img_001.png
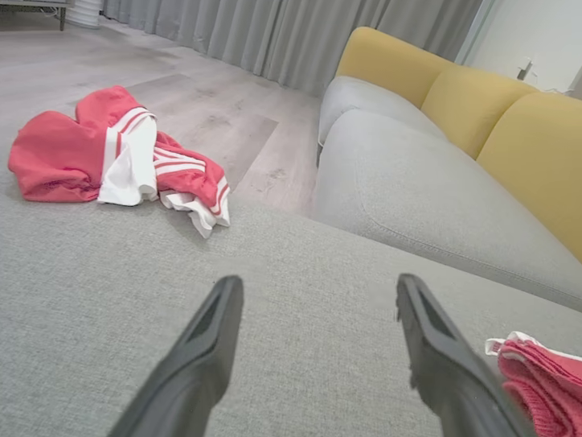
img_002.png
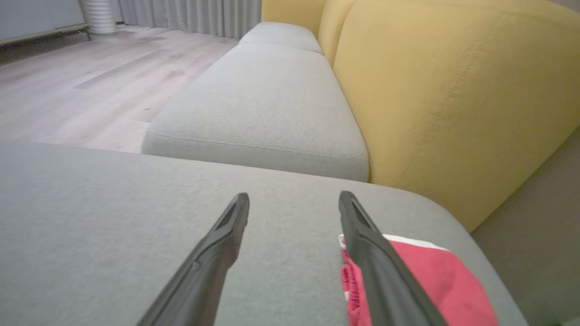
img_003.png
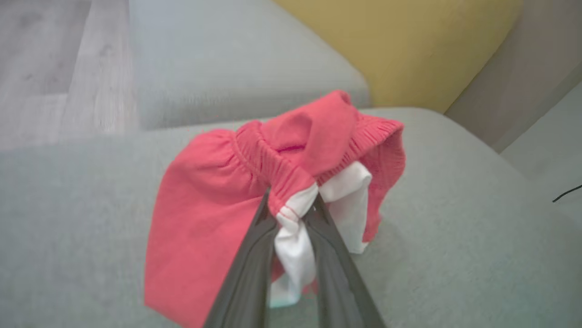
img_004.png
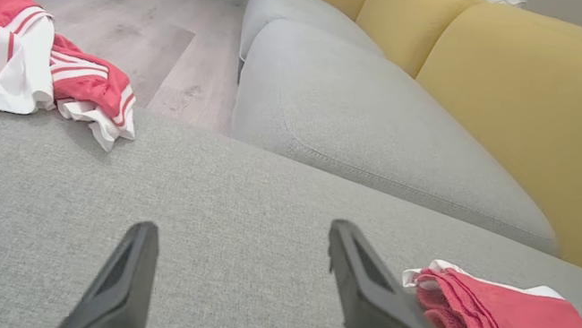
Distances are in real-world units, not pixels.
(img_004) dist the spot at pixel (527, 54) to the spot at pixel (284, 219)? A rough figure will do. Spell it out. One hundred seven centimetres.
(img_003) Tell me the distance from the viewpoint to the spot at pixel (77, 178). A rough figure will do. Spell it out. Twenty centimetres.
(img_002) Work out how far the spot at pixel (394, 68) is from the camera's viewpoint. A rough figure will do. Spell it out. Fifty-three centimetres.
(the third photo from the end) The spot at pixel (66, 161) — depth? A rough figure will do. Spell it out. Thirty-three centimetres.
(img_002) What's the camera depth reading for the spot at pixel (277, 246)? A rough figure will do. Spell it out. Twenty-six centimetres.
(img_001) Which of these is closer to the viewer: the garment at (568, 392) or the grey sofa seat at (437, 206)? The garment.
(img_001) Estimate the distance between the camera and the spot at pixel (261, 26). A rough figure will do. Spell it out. Three hundred fifty-three centimetres.
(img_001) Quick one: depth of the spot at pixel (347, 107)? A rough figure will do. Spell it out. One hundred seventy-three centimetres.
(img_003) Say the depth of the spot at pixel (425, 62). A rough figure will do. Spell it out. Fifty-four centimetres.
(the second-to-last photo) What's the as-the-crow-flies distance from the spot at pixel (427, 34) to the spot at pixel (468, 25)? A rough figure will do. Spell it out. Eight centimetres.
